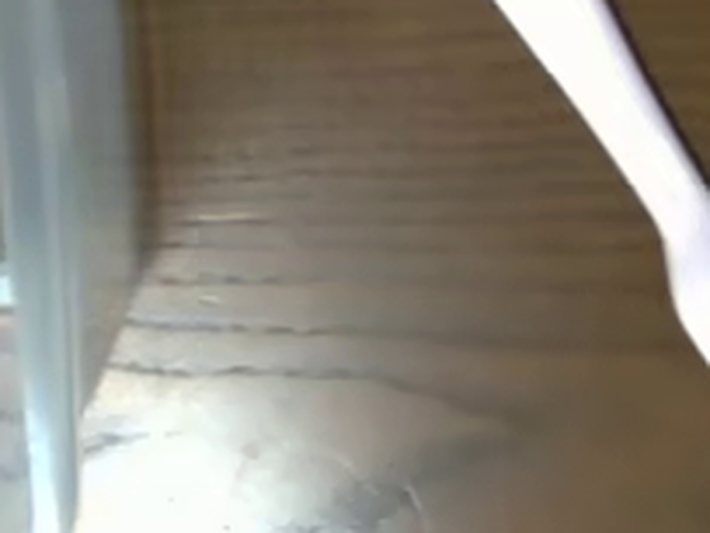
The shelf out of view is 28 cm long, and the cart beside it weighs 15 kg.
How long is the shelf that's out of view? The shelf is 28 cm long.
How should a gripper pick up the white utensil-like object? Grip it gently across its narrow handle so it doesn't bend or slip.
Under 10 centimeters from the camera, the spot at pixel (144, 217)? no
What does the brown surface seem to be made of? It seems to be made of wood, or something with a wood-grain finish.
Let me know the depth of the spot at pixel (485, 308). Report lengths in centimetres. 23.8 centimeters
Given 47 centimeters, is the spot at (614, 88) nearer the camera than that? yes
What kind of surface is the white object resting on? It is on a brown surface with a wood-grain pattern.
